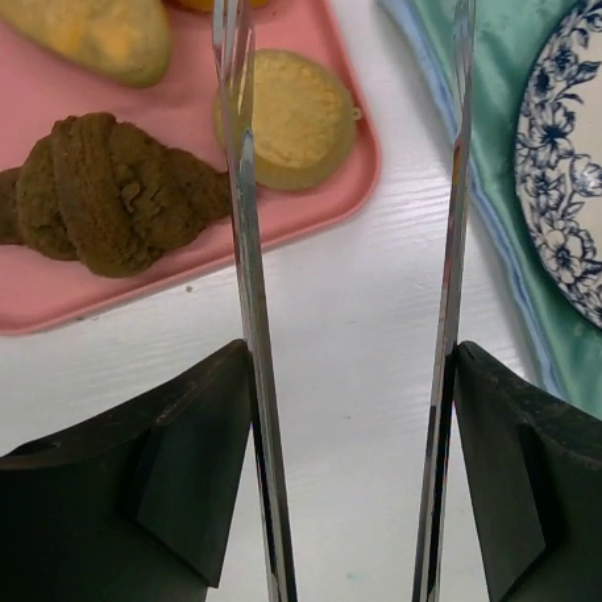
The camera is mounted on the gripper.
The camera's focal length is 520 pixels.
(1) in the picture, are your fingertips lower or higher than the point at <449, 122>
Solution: The fingertips are lower in the picture.
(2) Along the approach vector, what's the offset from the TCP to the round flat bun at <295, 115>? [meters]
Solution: Looks like 0.123 meters.
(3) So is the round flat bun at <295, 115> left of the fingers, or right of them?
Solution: Left, judging by the image.
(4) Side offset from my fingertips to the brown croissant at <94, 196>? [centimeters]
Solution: Approximately 10.5 centimeters left.
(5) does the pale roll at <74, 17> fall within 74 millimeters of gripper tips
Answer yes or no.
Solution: No
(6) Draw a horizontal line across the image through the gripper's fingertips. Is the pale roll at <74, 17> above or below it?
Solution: In the image, the pale roll at <74, 17> is above the gripper's fingertips.
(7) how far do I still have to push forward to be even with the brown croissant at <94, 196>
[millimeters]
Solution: Approx. 76 millimeters.
